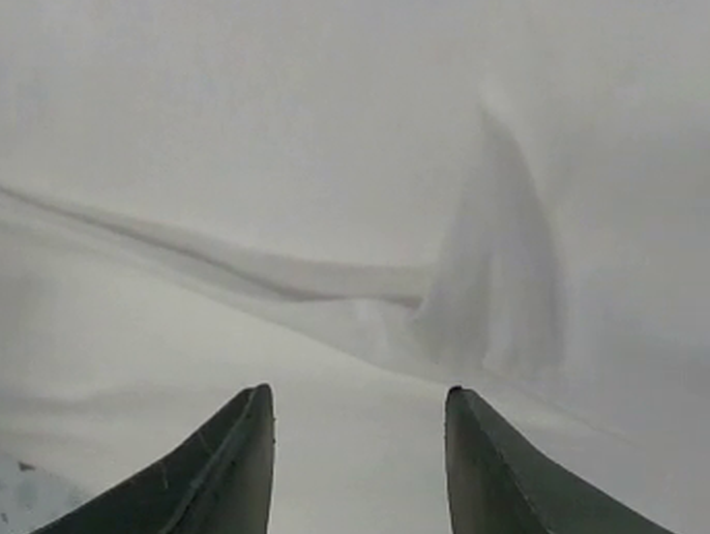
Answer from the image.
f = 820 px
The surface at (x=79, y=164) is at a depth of 12.4 inches.
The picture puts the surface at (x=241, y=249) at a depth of 11.0 inches.
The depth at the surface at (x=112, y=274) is 12.3 inches.
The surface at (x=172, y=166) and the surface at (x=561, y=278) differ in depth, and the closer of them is the surface at (x=561, y=278).
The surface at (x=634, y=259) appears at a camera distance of 8.5 inches.
